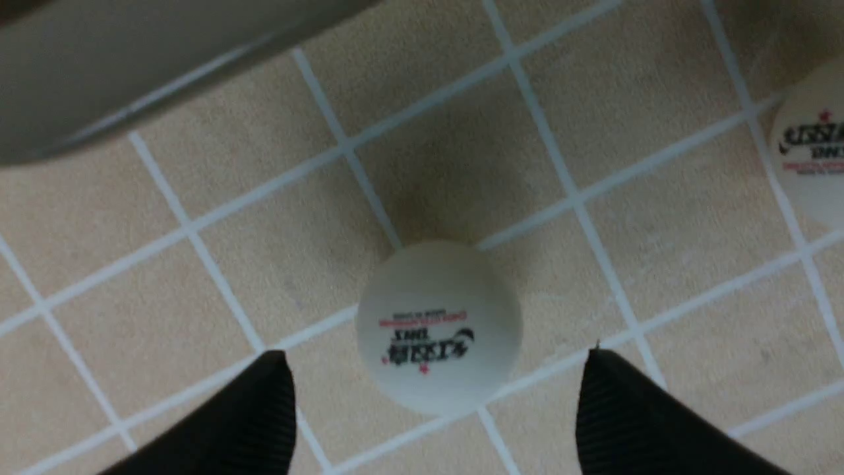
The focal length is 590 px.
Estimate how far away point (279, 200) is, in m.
0.154
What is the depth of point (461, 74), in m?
0.148
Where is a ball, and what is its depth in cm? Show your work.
Pixel: (438, 318)
Opposite edges: (383, 263), (491, 395)
Size in pixels = √((491 - 383)² + (395 - 263)²) = 171 px
Actual size ≈ 3.7 cm
Depth = focal length × actual size / size in pixels = 590 × 3.7 / 171 = 12.8 cm
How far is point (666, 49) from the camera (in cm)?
14.6
